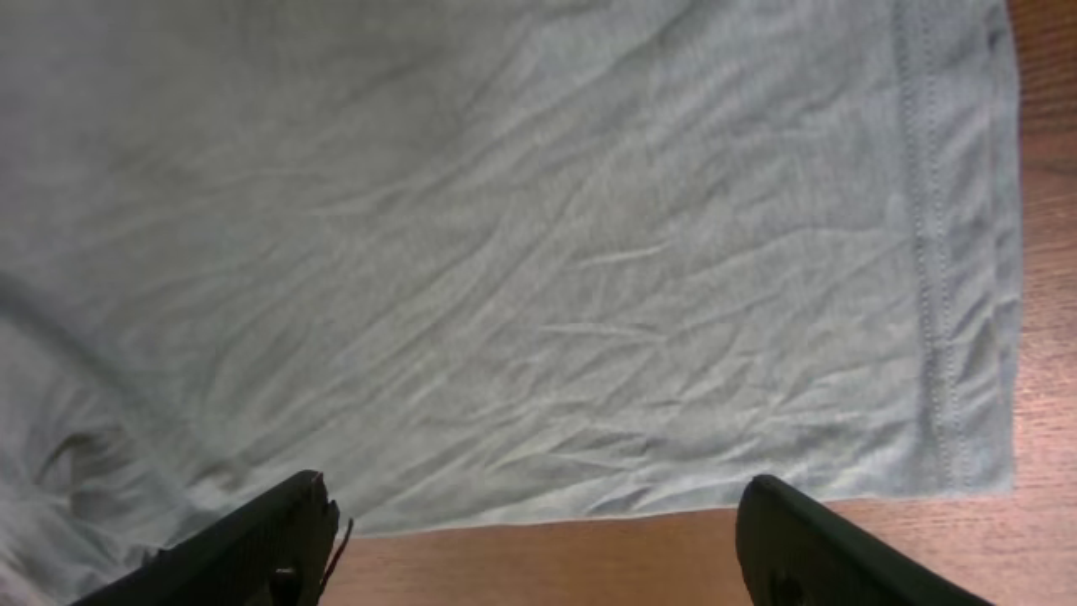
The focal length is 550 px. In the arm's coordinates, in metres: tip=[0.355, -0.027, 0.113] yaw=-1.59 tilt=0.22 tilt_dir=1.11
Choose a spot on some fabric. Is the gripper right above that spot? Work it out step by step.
Fabric: pixel (556, 260)
Where the gripper would land: (599, 289)
Offset right in the picture ≈ -0.017 m
Offset up in the picture ≈ 0.011 m
Picture right, in the arm's axes = (cos(yaw), sin(yaw)) = (cos(-1.59), sin(-1.59)) = (-0.019, -1.000)
Picture up, in the arm's axes = (-sin(yaw), cos(yaw)) = (1.000, -0.019)
Move = offset right * picture right + offset up * picture up = -0.017 * (-0.019, -1.000) + 0.011 * (1.000, -0.019) = (0.011, 0.017) m
Goal = tip + move = (0.355, -0.027) + (0.011, 0.017) = (0.366, -0.010) m
Distance to move = sqrt(0.011^2 + 0.017^2) = 0.02025 m
Lined up (within 0.02 m)? 0.02025 >= 0.02, so no
